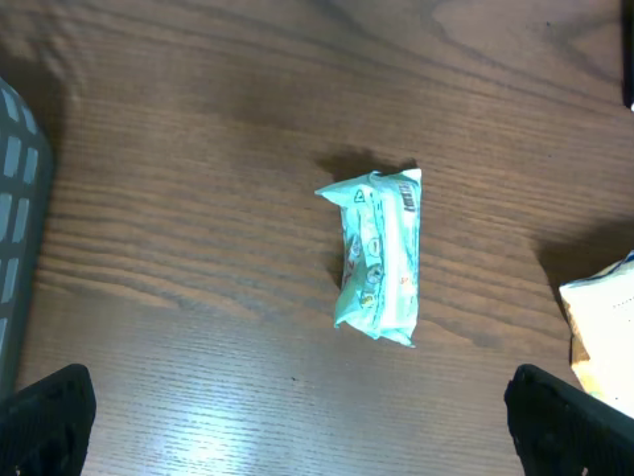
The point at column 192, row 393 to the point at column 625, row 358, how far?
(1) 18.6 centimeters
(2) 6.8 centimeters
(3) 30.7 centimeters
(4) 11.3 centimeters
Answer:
3
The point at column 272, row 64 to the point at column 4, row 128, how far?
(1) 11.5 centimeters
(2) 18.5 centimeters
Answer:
2
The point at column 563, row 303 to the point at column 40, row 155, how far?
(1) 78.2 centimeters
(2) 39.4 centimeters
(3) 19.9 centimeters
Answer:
2
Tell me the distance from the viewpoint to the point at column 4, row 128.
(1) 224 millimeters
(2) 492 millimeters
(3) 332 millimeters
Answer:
1
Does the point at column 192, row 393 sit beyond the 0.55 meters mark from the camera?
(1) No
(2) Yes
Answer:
1
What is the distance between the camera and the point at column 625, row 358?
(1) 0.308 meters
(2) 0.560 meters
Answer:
1
